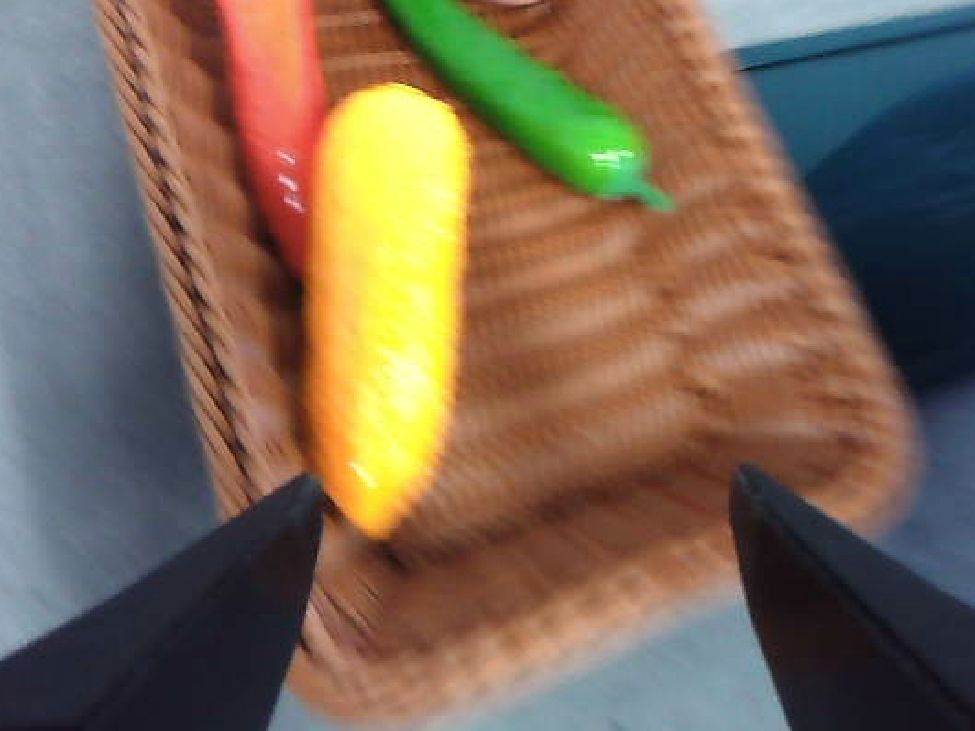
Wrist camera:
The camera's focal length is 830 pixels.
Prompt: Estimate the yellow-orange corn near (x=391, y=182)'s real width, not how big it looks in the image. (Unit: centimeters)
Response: Approximately 4.6 cm.

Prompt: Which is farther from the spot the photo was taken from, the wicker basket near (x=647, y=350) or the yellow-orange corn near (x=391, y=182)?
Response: That's the wicker basket.

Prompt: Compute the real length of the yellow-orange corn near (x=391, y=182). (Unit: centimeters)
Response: Approximately 14.0 cm.

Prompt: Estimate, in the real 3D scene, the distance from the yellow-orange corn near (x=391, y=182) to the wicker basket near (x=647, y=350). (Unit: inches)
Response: It comes to 4.5 in.

